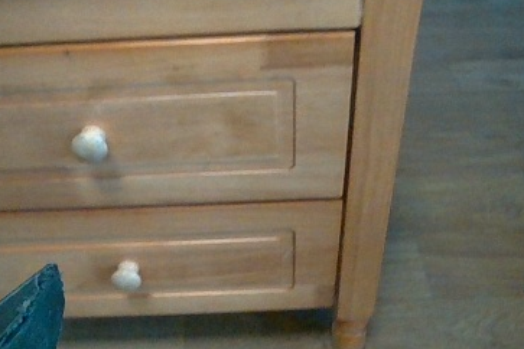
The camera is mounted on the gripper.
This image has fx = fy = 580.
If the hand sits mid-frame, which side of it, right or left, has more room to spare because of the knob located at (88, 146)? Right.
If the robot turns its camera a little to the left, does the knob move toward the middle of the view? Yes.
